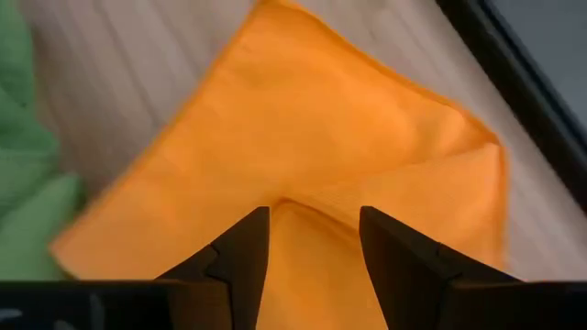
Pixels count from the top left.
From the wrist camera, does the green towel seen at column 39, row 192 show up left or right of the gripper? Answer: left
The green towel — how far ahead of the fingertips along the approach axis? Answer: about 3.3 cm
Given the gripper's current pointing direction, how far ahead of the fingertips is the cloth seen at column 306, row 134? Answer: about 9.1 cm
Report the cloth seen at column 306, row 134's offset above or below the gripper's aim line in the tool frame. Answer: 0.8 cm up
